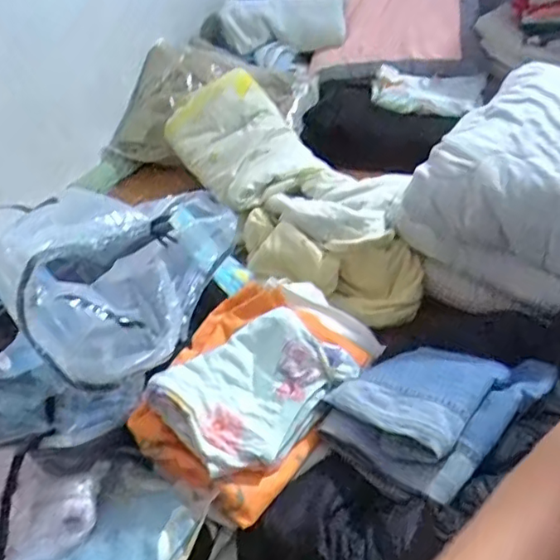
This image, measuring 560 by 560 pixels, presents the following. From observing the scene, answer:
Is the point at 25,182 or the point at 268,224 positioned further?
the point at 25,182

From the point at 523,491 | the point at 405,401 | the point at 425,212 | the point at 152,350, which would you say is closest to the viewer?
the point at 523,491

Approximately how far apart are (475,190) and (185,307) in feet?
1.384

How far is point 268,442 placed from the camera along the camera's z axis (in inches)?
25.73

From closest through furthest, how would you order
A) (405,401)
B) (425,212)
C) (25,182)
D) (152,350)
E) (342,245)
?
(152,350)
(405,401)
(425,212)
(342,245)
(25,182)

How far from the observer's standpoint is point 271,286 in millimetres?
835

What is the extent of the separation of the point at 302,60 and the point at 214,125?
1.305ft

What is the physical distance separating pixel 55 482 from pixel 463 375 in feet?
1.563

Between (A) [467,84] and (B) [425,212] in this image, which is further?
(A) [467,84]

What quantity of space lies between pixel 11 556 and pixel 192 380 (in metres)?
0.249

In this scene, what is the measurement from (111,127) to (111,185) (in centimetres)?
13.4

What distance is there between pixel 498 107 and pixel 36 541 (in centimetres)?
85.8

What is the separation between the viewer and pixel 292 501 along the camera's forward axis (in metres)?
0.644

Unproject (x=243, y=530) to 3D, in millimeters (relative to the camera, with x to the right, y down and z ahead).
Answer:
(-39, 268, 627)

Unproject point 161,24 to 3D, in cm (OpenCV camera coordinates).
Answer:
(-29.3, -63.0, 144.8)

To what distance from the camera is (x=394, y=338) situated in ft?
3.064

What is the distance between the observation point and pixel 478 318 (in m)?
0.861

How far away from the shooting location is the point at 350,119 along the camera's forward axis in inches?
55.51

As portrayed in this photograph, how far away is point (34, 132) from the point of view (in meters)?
1.251

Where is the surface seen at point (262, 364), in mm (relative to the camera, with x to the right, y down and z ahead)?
(-22, 106, 741)

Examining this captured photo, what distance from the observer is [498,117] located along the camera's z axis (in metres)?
0.882

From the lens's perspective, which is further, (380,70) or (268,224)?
(380,70)

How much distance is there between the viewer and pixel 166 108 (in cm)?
138.8
